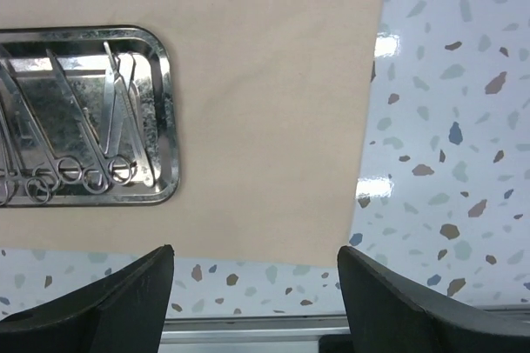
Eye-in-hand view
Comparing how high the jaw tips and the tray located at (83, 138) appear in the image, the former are lower.
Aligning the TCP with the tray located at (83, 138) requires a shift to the left.
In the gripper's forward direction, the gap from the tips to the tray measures 0.19 m.
